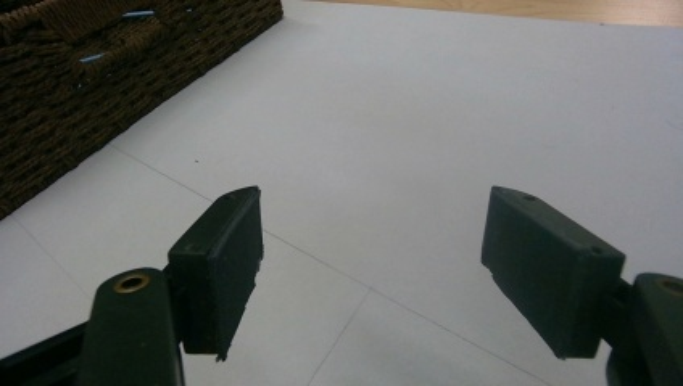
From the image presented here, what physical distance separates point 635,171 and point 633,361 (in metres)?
0.181

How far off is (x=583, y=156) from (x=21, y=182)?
1.349 feet

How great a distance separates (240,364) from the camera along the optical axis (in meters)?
0.170

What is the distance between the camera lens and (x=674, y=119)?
21.3 centimetres

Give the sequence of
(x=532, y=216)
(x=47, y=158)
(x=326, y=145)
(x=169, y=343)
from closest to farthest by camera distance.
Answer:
(x=169, y=343) → (x=532, y=216) → (x=326, y=145) → (x=47, y=158)

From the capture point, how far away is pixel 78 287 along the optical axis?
0.726ft

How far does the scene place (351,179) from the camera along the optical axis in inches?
9.21

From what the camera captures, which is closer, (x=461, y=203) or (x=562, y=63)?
(x=461, y=203)

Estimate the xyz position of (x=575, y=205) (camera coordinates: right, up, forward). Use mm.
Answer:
(128, -7, 189)

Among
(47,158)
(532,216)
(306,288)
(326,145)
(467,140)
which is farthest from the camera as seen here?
(47,158)

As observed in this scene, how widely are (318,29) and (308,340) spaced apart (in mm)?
335

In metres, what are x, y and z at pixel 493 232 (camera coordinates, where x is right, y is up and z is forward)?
(0.042, -0.011, 0.096)

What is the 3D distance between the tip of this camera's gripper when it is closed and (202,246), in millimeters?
56

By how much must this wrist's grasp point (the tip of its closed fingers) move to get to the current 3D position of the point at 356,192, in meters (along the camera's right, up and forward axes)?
(0.001, 0.007, 0.114)

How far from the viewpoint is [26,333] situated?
20.6 cm

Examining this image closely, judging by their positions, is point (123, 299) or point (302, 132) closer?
point (123, 299)

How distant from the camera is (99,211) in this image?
265 millimetres

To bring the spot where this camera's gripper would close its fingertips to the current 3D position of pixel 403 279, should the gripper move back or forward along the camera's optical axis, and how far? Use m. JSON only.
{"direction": "forward", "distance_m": 0.070}

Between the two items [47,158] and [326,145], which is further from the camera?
[47,158]

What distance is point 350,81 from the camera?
310mm

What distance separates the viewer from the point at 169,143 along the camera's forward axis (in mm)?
303

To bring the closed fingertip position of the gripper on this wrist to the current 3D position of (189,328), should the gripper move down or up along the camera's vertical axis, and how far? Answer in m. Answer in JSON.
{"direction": "down", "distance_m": 0.021}

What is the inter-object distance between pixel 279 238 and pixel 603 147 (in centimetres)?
20.4

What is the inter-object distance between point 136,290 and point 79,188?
0.287m

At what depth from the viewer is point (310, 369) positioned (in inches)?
6.39

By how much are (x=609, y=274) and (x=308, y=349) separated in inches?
5.34

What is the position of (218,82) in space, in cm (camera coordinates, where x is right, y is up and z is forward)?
(-12.5, 11.2, 35.6)
